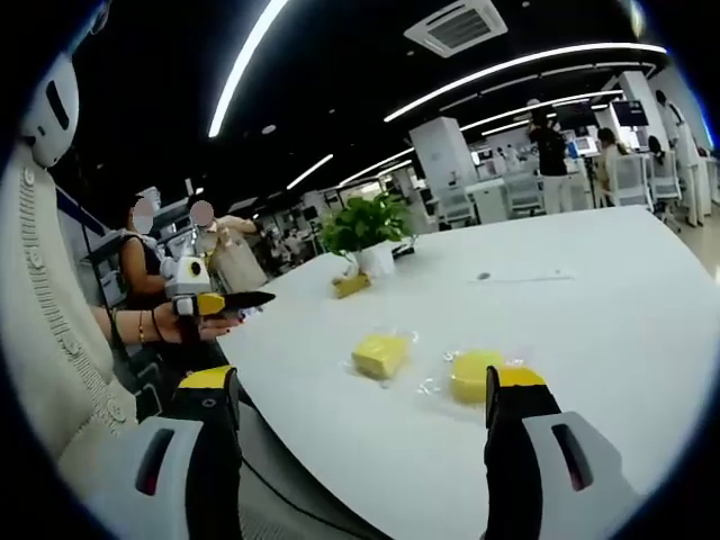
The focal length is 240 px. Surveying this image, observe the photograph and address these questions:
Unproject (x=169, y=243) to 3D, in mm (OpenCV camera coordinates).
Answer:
(-1952, -232, 1823)

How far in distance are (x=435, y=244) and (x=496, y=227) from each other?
0.307 metres

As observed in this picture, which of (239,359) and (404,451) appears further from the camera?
(239,359)

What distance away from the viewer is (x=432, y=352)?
40.6 centimetres

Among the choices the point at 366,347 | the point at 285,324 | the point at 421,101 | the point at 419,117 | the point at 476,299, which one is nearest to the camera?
the point at 366,347

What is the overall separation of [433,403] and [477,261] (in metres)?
0.543

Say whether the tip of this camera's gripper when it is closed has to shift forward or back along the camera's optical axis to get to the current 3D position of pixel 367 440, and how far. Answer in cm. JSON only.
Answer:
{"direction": "forward", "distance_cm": 14.0}

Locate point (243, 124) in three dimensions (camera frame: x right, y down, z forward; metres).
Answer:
(-1.690, -2.036, 2.651)

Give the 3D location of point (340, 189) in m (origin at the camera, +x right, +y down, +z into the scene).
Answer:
(-0.508, -1.831, 5.445)

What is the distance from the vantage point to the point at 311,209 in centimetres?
559.7

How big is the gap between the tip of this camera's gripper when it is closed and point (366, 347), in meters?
0.322

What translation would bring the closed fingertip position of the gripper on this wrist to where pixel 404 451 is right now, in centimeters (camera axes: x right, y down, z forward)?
(4.3, 17.9, 10.2)

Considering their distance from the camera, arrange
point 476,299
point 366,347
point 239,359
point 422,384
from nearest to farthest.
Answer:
point 422,384 < point 366,347 < point 476,299 < point 239,359

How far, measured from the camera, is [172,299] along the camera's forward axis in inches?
10.83

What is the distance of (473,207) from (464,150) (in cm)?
282.8

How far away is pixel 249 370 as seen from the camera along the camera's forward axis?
0.566 meters

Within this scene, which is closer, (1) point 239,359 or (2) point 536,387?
(2) point 536,387

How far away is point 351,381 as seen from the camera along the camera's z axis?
0.410 m

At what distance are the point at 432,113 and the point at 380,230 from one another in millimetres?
5384

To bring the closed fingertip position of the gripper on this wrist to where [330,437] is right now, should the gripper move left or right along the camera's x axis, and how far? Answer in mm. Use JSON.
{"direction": "left", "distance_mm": 59}

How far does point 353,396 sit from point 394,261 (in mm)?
764

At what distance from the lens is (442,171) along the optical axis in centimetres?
504.1

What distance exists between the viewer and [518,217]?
2667 millimetres

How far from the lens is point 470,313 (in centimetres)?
47.0

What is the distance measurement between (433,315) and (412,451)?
0.337 meters

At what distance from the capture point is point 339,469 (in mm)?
227

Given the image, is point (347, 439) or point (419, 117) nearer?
point (347, 439)
